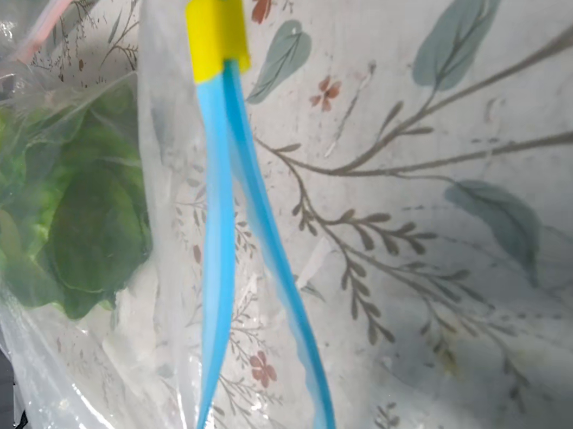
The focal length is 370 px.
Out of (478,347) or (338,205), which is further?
(338,205)

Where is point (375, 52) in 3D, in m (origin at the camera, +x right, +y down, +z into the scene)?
(0.024, -0.044, 0.122)

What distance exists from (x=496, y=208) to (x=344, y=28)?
68 mm

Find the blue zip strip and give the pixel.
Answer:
(214, 271)

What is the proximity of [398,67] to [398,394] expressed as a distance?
8.8 centimetres

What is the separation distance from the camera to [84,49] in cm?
28.5

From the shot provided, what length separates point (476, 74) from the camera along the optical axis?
0.347 feet

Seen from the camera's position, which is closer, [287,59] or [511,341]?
[511,341]

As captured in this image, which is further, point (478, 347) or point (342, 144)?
point (342, 144)

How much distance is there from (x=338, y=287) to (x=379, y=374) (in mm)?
27

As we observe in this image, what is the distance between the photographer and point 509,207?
0.100 m

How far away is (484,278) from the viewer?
103mm

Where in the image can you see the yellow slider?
(218, 40)

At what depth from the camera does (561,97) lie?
96 millimetres

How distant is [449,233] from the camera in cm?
10.8

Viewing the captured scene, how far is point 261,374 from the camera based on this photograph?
151 mm

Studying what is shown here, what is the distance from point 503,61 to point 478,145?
0.018 meters

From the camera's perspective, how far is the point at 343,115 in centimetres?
12.8

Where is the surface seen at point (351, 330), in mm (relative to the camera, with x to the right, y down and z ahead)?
(20, 36, 125)
